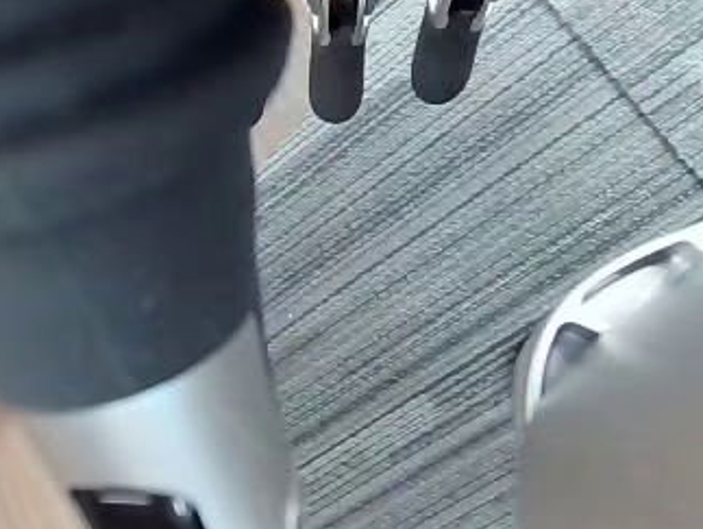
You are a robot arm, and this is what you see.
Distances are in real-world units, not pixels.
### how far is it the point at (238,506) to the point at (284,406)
Approximately 554 mm

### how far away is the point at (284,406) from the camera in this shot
Approximately 625 mm

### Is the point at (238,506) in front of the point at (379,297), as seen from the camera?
Yes

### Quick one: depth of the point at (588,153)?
Approximately 589 mm

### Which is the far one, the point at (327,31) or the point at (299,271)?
The point at (299,271)

